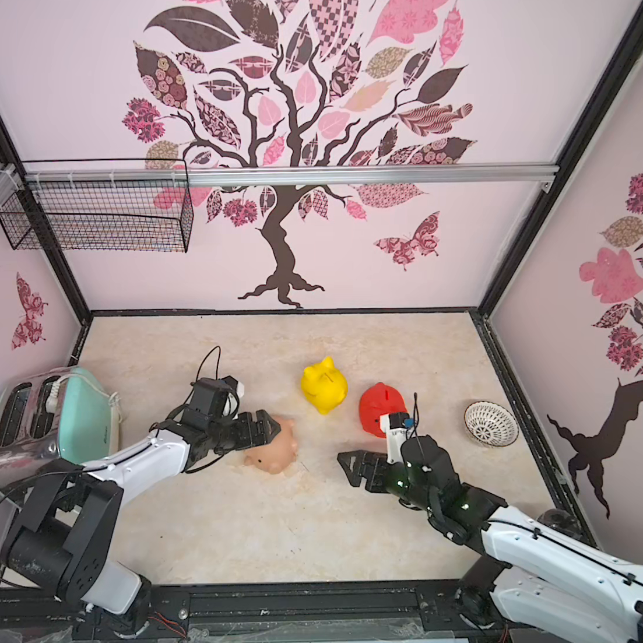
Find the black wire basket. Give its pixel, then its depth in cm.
(82, 217), 123.3 cm
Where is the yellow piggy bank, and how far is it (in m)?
(322, 383), 0.969 m
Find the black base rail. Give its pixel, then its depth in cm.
(410, 615), 75.4 cm
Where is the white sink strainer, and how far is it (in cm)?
(492, 424), 97.7 cm
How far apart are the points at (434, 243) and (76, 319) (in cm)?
103.3
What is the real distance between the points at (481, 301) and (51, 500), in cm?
121.8
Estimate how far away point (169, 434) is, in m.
0.646
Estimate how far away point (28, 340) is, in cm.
99.8
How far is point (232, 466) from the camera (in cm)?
93.3
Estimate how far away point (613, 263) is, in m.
0.826
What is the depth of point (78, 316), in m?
1.235
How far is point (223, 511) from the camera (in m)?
0.874
